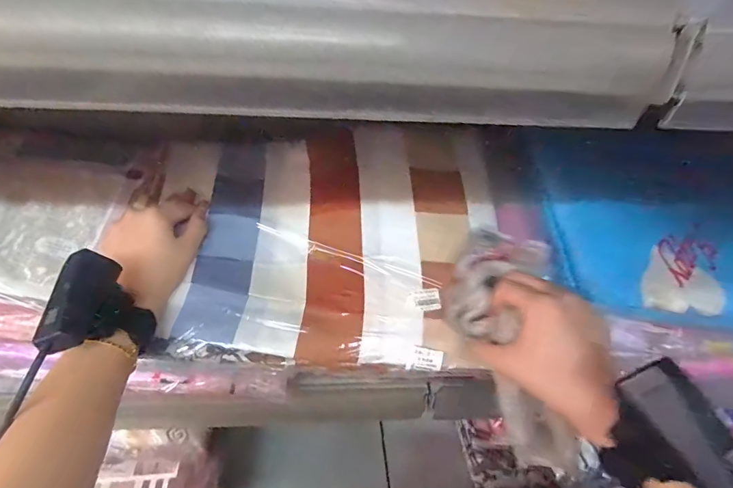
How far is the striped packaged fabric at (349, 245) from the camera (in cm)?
39.9
